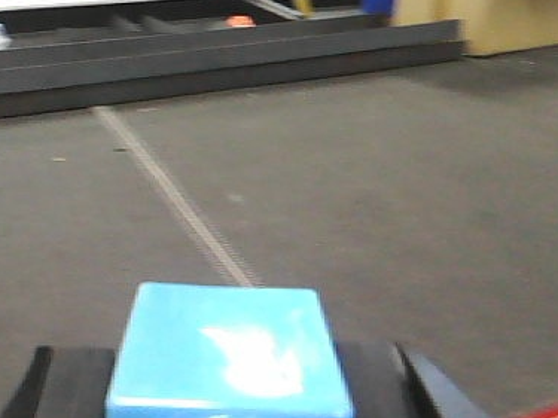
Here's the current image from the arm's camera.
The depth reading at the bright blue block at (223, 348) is 4.1 in.
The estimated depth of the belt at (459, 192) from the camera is 39.6 in.
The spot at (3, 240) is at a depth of 32.9 in.
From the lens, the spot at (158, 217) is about 34.2 in away.
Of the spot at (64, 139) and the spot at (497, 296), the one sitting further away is the spot at (64, 139).
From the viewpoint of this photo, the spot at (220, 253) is 33.3 in away.
